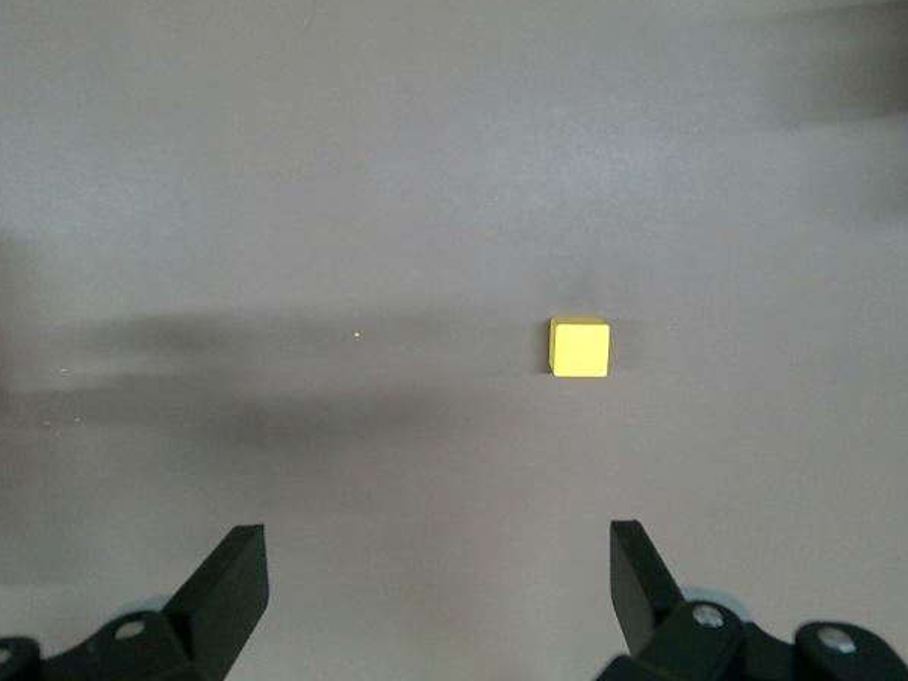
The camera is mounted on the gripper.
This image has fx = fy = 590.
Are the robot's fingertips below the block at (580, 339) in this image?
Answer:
yes
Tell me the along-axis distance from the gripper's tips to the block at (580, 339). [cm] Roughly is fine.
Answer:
39 cm
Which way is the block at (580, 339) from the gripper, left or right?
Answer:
right
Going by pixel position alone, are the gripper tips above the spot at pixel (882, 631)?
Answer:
yes
